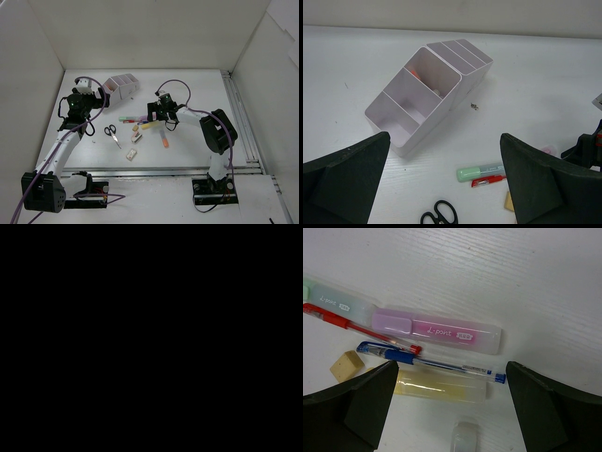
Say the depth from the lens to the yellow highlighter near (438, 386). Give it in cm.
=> About 16.2 cm.
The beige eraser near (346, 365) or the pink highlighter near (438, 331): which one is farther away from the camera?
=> It would be the beige eraser.
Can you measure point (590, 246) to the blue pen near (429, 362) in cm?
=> 14.9 cm
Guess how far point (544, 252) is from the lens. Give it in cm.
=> Estimated at 13.1 cm.
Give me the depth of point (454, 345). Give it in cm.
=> Looks like 16.0 cm.
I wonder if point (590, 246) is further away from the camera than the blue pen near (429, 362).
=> Nope.
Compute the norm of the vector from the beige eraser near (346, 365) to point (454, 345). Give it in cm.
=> Close to 11.8 cm.
